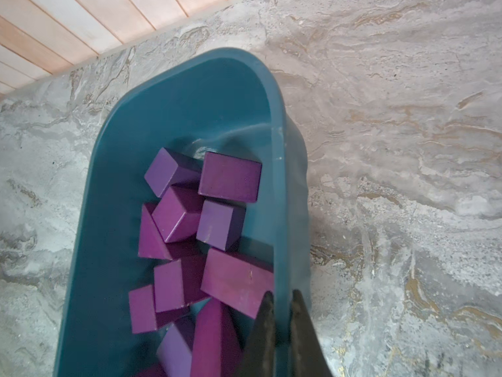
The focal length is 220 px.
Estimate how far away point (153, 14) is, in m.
0.372
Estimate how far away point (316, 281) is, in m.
0.214
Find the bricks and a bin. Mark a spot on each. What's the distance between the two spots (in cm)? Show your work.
Bricks: pixel (228, 178), depth ≈ 16.3 cm
Bin: pixel (193, 95), depth ≈ 15.8 cm
Gap across the image ≈ 6.0 cm
Depth gap = 16.3 - 15.8 = 0.5 cm
Distance = sqrt(gap across the image^2 + depth gap^2) = sqrt(6.0^2 + 0.5^2) = 6.0 cm
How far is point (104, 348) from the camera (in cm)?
15.3
